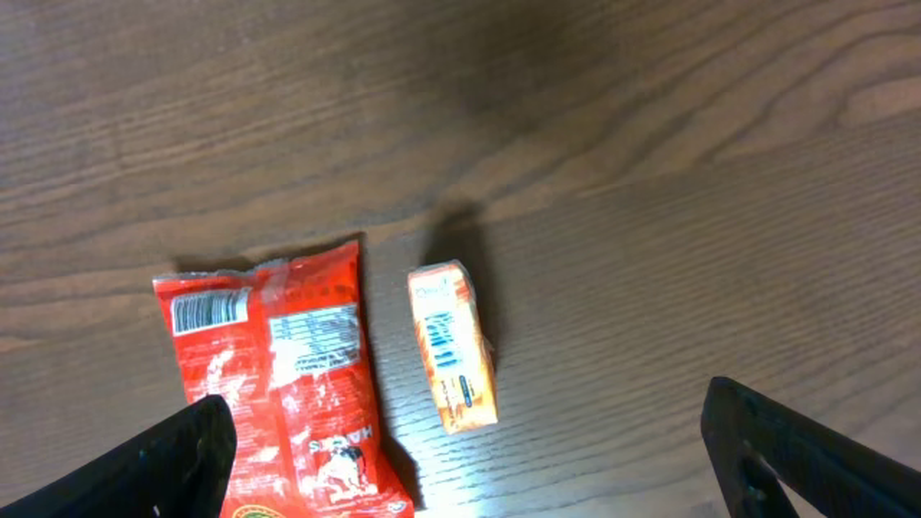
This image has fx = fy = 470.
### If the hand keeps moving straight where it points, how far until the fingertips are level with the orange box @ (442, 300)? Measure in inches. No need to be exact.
Roughly 4 inches.

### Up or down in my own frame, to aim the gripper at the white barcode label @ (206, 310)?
Move the gripper down.

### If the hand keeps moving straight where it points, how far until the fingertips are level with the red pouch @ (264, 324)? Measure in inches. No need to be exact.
Roughly 5 inches.

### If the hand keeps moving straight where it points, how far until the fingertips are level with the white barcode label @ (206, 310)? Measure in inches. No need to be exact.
Roughly 5 inches.

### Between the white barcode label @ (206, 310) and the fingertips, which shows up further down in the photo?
In the photo, the fingertips appear further down.

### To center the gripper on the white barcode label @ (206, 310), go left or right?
Left, no doubt.

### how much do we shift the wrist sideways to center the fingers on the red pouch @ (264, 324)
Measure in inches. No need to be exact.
I'd say 4 inches left.

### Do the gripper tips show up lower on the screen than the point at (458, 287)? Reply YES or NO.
YES.

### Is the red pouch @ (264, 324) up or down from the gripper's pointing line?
It's down in the gripper's frame.

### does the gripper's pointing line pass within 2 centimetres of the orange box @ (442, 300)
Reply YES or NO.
NO

